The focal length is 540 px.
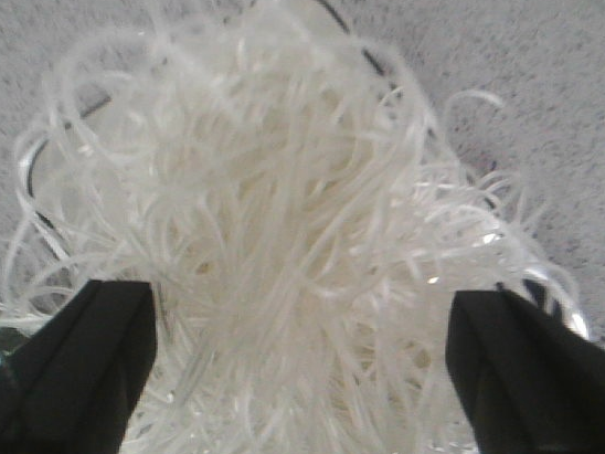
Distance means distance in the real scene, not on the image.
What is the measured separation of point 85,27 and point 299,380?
0.646ft

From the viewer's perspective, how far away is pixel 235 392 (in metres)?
0.15

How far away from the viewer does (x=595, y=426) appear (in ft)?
0.24

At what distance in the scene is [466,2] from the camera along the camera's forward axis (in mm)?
270

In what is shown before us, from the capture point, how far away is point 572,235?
0.25 metres

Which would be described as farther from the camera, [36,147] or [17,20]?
[17,20]

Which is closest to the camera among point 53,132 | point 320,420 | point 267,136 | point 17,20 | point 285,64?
point 320,420

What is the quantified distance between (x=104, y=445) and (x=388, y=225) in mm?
120

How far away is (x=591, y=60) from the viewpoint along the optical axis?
268 millimetres

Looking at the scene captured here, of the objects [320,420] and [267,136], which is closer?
[320,420]

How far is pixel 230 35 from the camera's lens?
0.22m

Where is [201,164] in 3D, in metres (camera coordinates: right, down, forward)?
(-0.034, -0.021, 0.180)

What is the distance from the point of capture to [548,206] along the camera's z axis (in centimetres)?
25.5

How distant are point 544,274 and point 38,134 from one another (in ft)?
0.75

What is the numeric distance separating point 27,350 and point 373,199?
0.402 ft

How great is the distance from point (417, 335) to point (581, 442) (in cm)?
9.7

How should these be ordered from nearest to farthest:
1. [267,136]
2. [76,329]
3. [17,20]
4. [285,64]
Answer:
[76,329], [267,136], [285,64], [17,20]

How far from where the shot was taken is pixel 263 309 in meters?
0.16

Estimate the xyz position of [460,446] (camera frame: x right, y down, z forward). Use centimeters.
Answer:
(4.7, 6.5, 16.6)

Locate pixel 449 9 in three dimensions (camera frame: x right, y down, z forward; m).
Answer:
(0.075, -0.110, 0.269)

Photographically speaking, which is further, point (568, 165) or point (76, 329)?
point (568, 165)

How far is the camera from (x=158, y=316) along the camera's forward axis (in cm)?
16.2
